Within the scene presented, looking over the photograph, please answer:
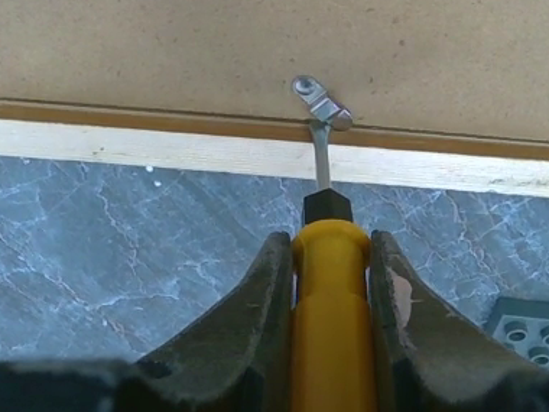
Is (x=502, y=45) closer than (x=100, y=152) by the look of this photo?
Yes

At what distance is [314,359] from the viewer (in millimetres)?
99

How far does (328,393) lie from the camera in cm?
9.3

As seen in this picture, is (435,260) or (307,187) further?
(435,260)

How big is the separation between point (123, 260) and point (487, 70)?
166mm

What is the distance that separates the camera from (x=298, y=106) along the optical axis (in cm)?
20.1

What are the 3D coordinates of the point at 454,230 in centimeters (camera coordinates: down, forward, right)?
(0.9, 23.6, 7.0)

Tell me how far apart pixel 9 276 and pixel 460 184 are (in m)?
0.196

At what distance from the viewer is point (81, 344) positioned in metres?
0.317

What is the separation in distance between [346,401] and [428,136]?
0.132 meters

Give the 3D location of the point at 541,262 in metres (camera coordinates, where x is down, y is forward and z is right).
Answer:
(0.023, 0.243, 0.108)

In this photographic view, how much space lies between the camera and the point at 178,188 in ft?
0.776

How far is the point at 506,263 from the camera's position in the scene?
0.806 feet

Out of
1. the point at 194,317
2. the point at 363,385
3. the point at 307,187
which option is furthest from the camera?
the point at 194,317

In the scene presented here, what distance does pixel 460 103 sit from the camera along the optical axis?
0.195 metres

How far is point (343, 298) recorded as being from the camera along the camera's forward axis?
0.110 m

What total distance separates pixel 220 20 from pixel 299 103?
0.037 m

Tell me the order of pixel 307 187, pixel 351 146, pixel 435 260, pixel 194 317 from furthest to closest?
pixel 194 317, pixel 435 260, pixel 307 187, pixel 351 146

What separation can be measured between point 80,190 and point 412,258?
131 mm

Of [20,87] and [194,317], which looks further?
[194,317]

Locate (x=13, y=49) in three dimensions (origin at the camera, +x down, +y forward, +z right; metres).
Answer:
(-0.048, 0.198, -0.079)

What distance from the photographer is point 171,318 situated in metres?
0.295

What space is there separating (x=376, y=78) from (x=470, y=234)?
0.268 feet
